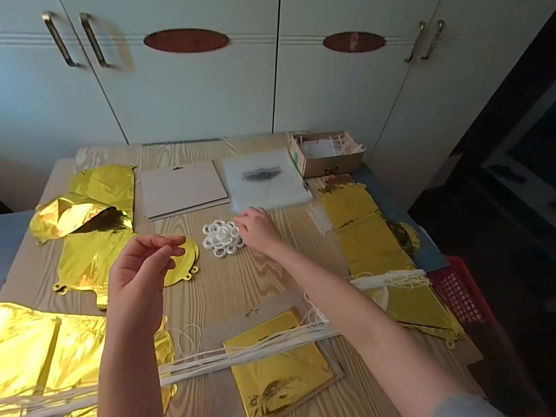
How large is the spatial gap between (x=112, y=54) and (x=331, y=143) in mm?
614

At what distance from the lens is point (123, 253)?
0.257 metres

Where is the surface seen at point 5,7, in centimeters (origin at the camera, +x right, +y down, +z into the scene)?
(-149.1, -109.8, 130.7)

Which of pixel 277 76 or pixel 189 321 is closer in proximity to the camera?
pixel 189 321

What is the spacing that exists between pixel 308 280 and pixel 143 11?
722mm

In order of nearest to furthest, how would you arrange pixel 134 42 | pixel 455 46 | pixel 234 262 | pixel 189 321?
pixel 189 321 < pixel 234 262 < pixel 134 42 < pixel 455 46

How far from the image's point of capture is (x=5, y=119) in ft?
2.529

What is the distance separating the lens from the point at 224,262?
50.3 cm

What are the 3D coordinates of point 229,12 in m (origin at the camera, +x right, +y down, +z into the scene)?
(-0.129, -0.521, 0.635)

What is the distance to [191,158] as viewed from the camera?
72.4cm

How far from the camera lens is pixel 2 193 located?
2.707 feet

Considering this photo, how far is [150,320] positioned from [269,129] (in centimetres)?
73.1

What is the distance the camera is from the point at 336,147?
746mm

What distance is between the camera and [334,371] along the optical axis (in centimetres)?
38.7

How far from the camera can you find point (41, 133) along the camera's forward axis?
0.851m

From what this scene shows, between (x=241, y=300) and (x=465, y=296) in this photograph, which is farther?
(x=465, y=296)

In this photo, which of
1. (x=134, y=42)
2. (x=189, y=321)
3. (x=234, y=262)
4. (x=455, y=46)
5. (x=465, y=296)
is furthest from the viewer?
(x=465, y=296)

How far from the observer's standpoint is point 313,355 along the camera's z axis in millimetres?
395

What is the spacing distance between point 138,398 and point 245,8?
82.1cm

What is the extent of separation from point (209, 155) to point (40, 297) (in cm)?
49.7

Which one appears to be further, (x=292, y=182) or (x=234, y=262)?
(x=292, y=182)

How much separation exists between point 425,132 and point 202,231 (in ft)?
2.827

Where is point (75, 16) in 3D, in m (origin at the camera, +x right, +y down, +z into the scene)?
(-0.432, -0.410, 0.510)
